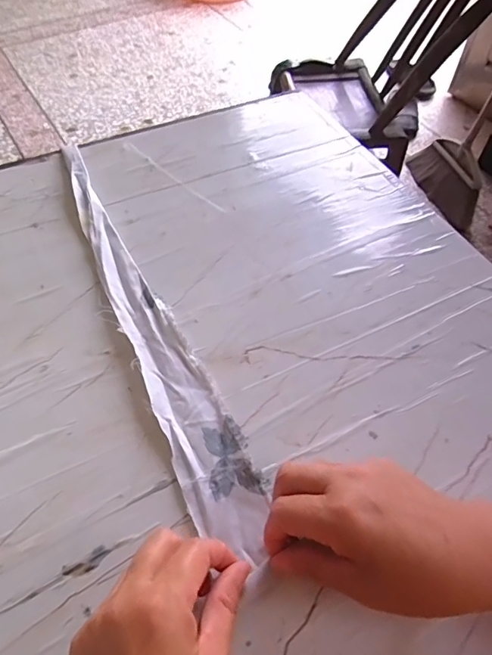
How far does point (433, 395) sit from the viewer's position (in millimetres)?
362

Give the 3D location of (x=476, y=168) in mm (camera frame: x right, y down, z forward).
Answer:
(650, -449, 1298)

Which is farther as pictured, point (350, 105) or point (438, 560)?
point (350, 105)

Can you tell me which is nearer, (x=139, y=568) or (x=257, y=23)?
(x=139, y=568)

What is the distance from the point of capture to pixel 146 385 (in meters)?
0.349

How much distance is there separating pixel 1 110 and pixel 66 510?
6.040 feet

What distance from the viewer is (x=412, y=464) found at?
334mm

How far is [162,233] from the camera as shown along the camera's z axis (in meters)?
0.456

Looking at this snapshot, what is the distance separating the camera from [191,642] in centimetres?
22.1

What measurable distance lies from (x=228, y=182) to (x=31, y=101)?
161.8cm

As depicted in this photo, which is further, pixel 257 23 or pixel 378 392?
pixel 257 23

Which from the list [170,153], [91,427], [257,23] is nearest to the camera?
[91,427]

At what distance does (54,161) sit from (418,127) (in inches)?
58.30

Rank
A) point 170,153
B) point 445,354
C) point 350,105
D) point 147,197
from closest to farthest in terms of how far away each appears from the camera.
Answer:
1. point 445,354
2. point 147,197
3. point 170,153
4. point 350,105

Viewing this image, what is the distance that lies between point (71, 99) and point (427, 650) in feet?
6.486

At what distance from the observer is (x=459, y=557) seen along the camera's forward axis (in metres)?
0.233

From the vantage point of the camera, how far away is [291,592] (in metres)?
0.282

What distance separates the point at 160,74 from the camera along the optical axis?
1.880 m

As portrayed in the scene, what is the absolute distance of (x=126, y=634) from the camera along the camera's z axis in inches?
8.60

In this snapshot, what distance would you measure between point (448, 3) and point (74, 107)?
128.8 cm

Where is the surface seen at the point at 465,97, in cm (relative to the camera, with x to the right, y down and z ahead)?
(84.0, -87.8, 176.0)

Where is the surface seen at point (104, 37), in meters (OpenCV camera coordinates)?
(-0.629, -1.294, 2.053)

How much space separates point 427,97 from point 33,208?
1662 millimetres
